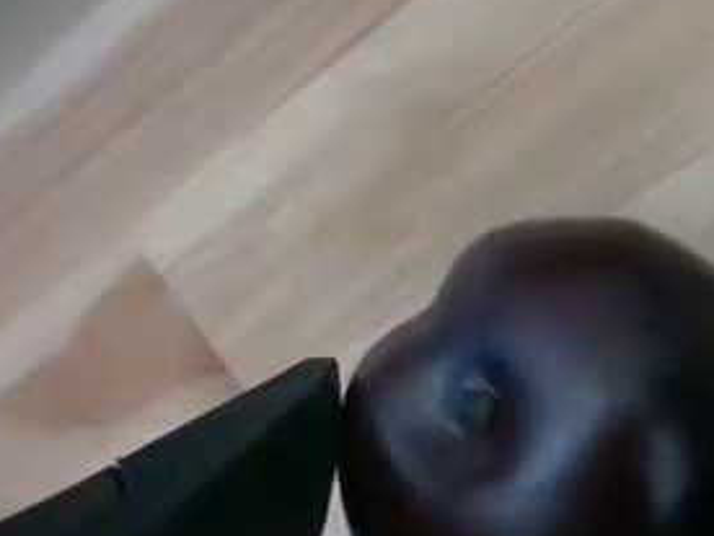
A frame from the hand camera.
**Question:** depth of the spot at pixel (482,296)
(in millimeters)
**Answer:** 96 mm

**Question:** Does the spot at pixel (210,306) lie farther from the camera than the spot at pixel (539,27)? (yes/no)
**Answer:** yes

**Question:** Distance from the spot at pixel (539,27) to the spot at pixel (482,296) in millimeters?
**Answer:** 48 mm

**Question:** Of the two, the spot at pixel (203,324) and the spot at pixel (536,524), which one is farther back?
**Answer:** the spot at pixel (203,324)

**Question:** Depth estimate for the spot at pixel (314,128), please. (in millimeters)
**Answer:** 136 mm

